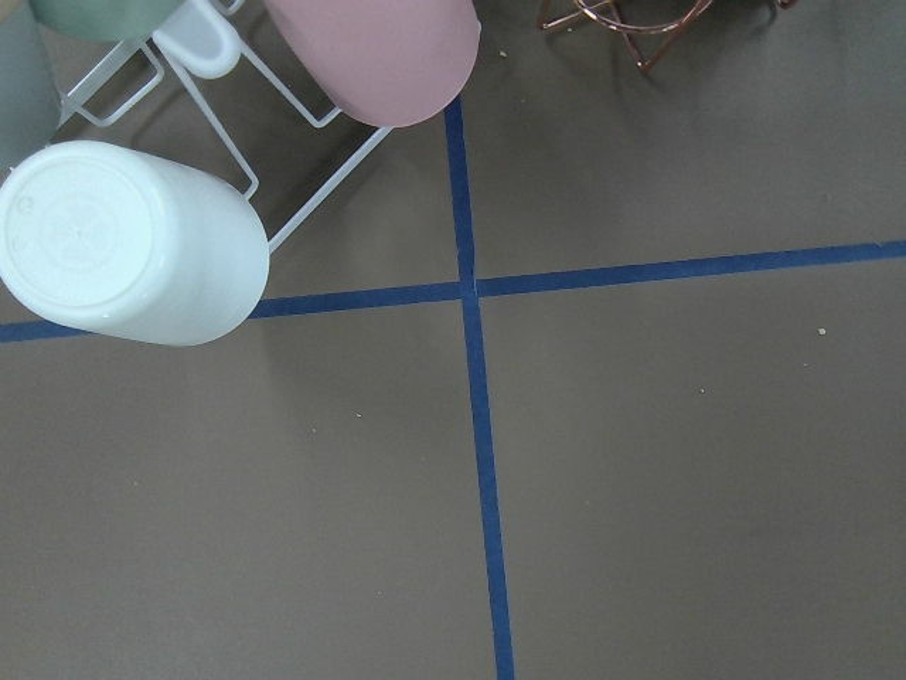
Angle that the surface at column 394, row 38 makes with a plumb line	15°
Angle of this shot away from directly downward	2°
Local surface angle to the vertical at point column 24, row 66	10°
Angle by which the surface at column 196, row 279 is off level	79°
